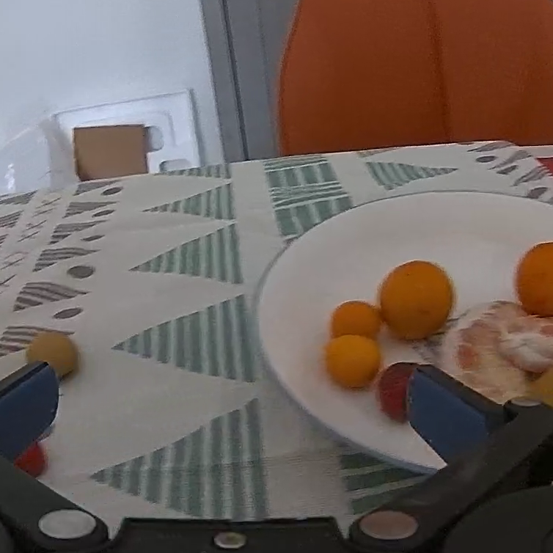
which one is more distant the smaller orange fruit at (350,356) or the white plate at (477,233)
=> The white plate.
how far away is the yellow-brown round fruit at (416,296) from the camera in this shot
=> Approx. 24.1 centimetres.
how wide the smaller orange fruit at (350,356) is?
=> Approx. 2.4 centimetres.
